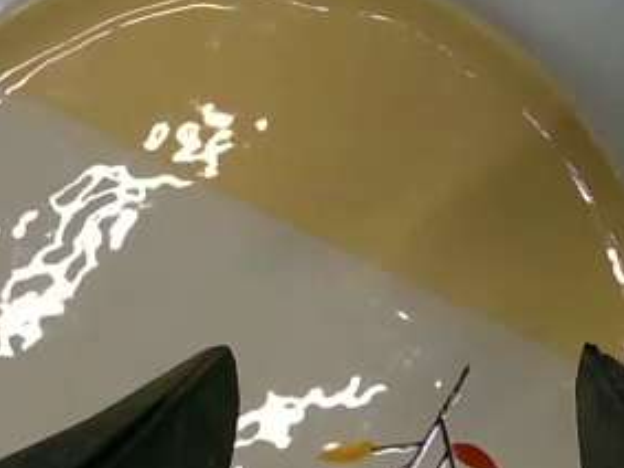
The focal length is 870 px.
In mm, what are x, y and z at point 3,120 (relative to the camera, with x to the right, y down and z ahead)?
(-73, -27, 220)

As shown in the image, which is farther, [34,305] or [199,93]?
[34,305]

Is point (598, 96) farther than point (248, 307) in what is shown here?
No

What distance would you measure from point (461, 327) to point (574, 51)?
0.070 m

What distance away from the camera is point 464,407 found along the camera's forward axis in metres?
0.213

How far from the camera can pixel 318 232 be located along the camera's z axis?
21.0 centimetres

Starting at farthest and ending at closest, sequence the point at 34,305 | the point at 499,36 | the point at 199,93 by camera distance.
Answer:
the point at 34,305 → the point at 199,93 → the point at 499,36

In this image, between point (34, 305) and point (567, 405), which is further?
point (34, 305)

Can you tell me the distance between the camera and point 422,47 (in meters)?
0.194

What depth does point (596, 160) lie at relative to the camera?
190 millimetres

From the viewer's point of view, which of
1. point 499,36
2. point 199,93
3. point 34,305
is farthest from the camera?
point 34,305

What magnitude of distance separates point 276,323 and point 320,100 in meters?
0.056

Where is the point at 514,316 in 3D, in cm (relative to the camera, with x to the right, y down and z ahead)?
(4.9, 2.0, 20.5)

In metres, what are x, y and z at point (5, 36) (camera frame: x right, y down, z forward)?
(-0.070, -0.045, 0.213)

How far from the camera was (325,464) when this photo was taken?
0.223 meters

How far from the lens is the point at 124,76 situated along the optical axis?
211 mm

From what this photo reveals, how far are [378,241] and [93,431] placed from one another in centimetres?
11.0

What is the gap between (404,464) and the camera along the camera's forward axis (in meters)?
0.219

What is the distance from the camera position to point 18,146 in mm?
220

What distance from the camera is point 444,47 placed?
19.3cm

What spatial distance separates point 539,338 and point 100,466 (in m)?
0.133

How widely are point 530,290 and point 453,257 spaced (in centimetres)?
2.0
